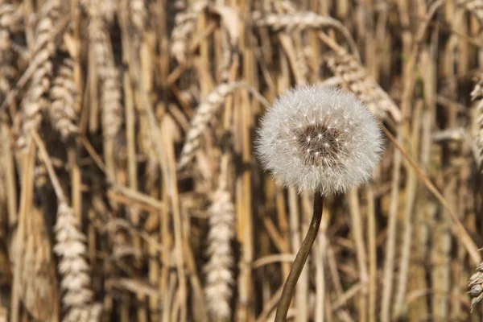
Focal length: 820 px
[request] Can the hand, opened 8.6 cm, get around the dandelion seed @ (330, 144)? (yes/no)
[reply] yes
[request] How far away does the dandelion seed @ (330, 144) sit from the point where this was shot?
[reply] around 33.5 cm
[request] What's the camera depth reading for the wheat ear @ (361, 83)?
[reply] around 43.7 cm
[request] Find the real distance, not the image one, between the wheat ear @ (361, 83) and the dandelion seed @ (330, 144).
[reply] around 11.1 cm
